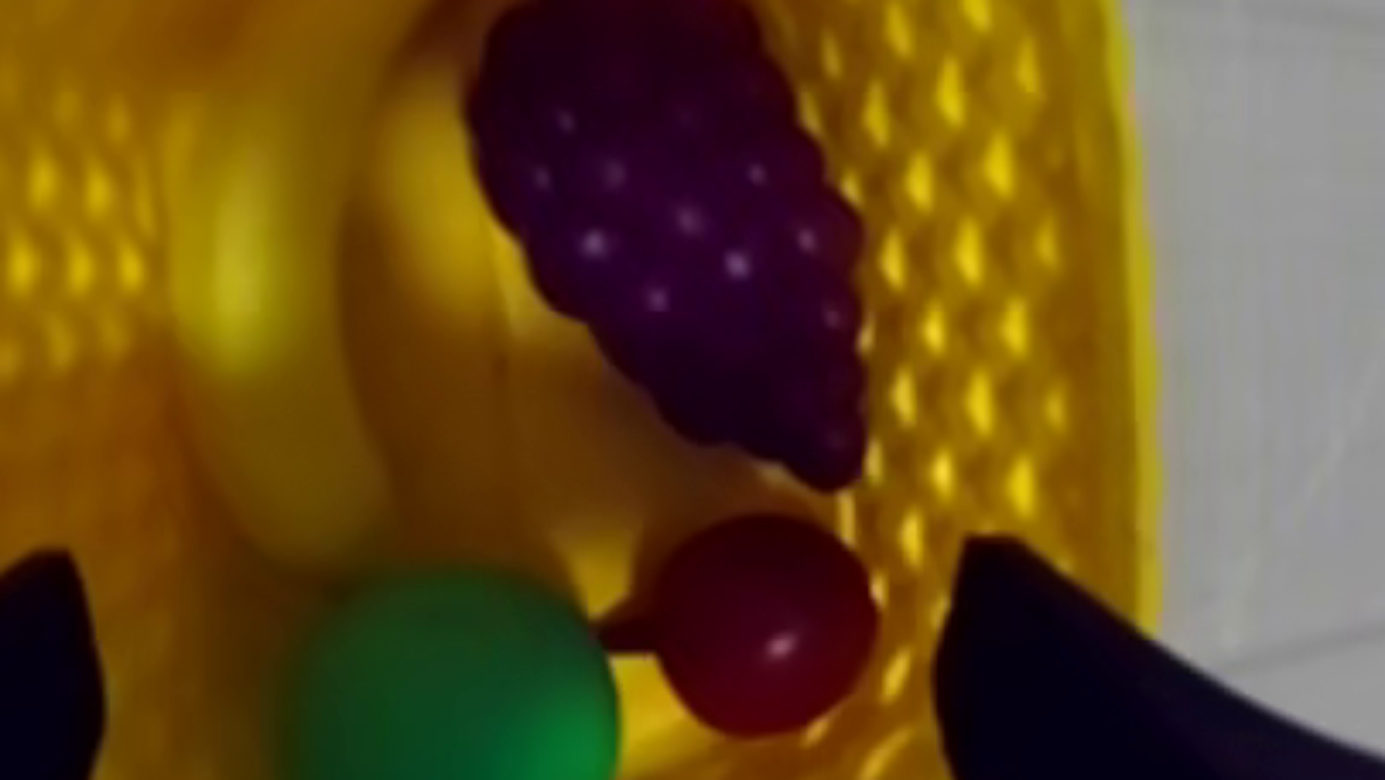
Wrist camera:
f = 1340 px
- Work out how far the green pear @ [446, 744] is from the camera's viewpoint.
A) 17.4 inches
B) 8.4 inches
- B)
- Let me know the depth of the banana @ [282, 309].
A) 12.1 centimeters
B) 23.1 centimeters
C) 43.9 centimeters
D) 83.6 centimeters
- B)
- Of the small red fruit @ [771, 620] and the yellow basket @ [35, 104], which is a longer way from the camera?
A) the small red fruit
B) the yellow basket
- A)
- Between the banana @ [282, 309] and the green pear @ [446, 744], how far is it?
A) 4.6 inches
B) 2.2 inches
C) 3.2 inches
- C)
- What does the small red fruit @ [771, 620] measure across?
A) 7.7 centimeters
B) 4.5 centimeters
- B)
